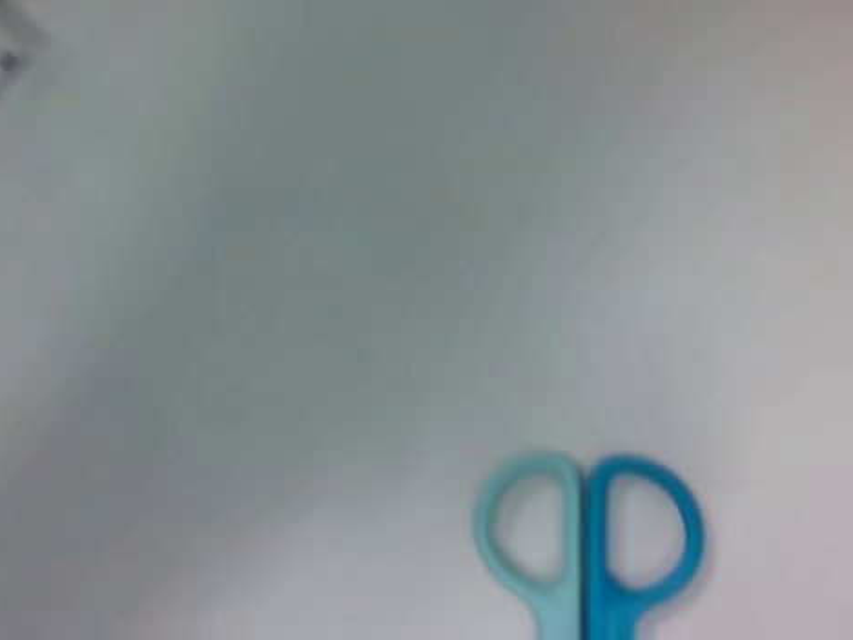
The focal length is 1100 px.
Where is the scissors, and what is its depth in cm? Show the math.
Position in the image: (611, 611)
Opposite edges: (478, 546), (702, 546)
Size in pixels = 702 - 478 = 224 px
True size ~ 5.2 cm
Distance = focal length * true size / size in pixels = 1100 * 5.2 / 224 = 25.5 cm
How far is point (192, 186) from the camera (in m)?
0.324
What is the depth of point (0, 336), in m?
0.329
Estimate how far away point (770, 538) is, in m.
0.255
